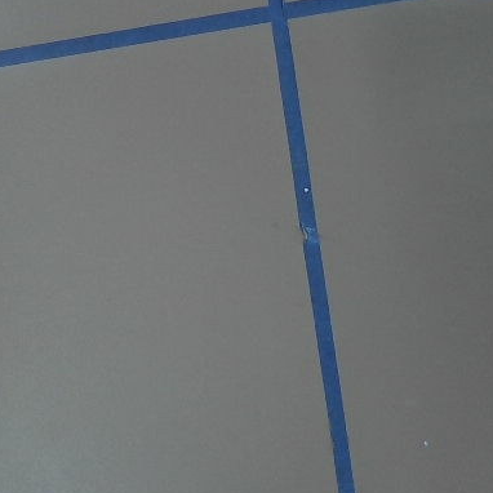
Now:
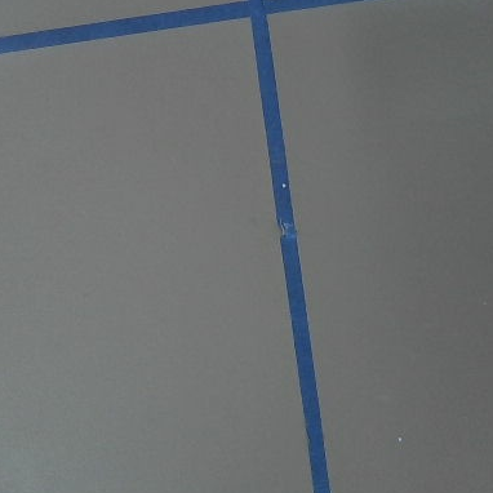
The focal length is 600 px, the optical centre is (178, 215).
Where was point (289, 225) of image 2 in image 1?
[312, 229]
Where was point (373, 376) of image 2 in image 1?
[397, 379]
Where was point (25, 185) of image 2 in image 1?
[49, 192]
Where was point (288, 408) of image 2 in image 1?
[312, 411]
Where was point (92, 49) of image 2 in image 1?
[114, 57]
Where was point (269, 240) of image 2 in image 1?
[291, 245]
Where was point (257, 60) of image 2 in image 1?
[278, 65]
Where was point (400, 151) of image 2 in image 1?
[423, 154]
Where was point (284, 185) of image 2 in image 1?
[306, 189]
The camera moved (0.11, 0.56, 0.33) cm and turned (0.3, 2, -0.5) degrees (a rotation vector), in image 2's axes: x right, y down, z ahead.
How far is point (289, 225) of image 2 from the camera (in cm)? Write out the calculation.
Same point in image 1: (312, 229)
Lens distortion: small
Without the rotation = (312, 229) rotated by (-0.3, -2, 0.5) degrees = (290, 233)
Parallax in y = 233 − 225 = 8 px, too small to triangulate
Depth by eye ≈ 37.0 cm
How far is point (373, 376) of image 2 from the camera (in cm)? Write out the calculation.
Same point in image 1: (397, 379)
Lens distortion: small
Without the rotation = (397, 379) rotated by (-0.3, -2, 0.5) degrees = (372, 382)
Parallax in y = 382 − 376 = 6 px, too small to triangulate
Depth by eye ≈ 37.1 cm
